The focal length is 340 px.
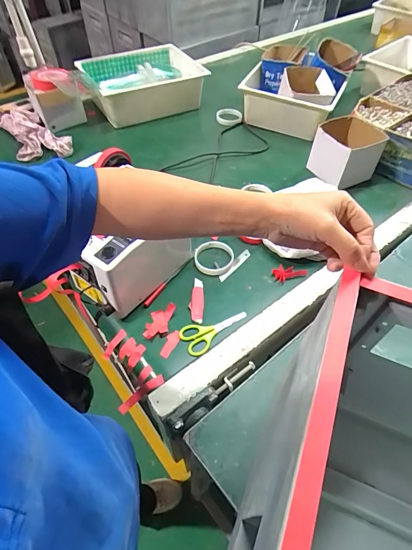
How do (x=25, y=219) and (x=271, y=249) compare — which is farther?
(x=271, y=249)

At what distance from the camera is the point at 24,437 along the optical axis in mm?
222

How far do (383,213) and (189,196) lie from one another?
67.8 centimetres

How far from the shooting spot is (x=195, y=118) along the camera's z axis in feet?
3.87

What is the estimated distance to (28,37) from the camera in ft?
3.32

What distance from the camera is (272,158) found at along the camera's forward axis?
3.302 ft

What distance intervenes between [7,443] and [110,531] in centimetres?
21.2

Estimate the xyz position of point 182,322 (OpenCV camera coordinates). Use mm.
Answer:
(-44, 89, 642)

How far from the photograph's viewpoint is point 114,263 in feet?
1.77

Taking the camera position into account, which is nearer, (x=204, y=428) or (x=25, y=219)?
(x=25, y=219)

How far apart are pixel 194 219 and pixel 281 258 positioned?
1.429 ft

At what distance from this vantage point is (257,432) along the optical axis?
1.722 feet

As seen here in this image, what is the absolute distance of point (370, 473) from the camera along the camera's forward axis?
47.5 cm

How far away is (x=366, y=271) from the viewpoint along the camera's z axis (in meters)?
0.31

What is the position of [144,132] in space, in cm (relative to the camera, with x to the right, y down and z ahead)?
(-20.0, -46.5, 111.4)

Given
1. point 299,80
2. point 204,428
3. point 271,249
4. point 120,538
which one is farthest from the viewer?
point 299,80

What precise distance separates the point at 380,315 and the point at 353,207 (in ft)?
0.38

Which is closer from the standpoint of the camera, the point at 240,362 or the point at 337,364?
the point at 337,364

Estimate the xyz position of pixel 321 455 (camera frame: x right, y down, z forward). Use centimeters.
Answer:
(7.6, 11.9, 22.4)

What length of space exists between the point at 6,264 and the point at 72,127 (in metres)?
0.97

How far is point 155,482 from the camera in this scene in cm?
106.6

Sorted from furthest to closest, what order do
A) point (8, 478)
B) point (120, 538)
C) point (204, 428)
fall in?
1. point (204, 428)
2. point (120, 538)
3. point (8, 478)

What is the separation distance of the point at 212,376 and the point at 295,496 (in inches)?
13.88
